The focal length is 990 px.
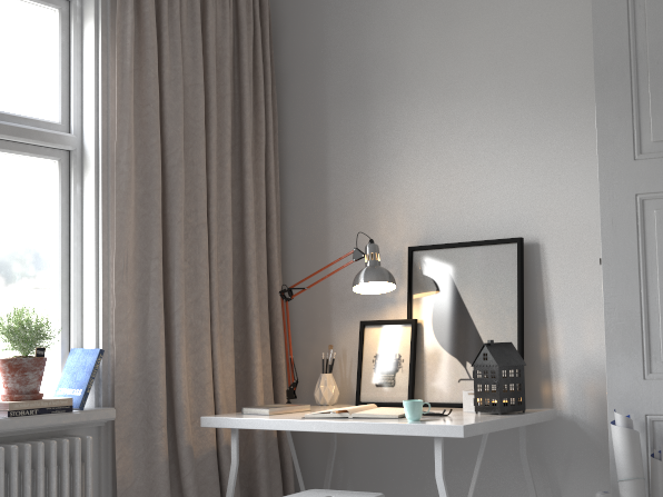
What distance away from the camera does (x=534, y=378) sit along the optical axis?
3.51m

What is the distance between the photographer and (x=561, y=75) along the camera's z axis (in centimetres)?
351

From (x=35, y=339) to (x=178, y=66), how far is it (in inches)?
46.2

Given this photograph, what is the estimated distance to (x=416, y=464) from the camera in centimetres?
380

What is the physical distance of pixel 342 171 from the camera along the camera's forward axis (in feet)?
13.5

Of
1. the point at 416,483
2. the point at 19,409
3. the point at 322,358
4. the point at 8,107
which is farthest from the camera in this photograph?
the point at 322,358

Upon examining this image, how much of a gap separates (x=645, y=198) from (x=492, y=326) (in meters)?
0.74

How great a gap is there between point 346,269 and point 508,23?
1176mm

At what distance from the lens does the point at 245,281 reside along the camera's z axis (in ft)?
13.2

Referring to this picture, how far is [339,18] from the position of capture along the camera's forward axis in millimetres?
4159

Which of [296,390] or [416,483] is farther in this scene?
[296,390]

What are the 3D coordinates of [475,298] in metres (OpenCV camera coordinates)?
(0.53, 0.18, 3.61)

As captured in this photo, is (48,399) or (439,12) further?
(439,12)

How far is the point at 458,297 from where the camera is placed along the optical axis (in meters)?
3.65

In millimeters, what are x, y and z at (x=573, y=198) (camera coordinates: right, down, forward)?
(859, -178, 3452)

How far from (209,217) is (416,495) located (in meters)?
1.35

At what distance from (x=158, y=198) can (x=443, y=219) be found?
3.51 feet

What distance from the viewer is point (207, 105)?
3973mm

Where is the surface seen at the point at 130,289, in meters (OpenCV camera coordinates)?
(-0.72, 0.15, 3.62)

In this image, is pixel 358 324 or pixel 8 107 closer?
pixel 8 107

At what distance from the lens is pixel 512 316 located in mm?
3506

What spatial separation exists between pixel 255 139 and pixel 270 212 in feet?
1.04

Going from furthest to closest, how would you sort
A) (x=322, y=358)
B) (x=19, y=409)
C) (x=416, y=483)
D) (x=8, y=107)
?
(x=322, y=358)
(x=416, y=483)
(x=8, y=107)
(x=19, y=409)
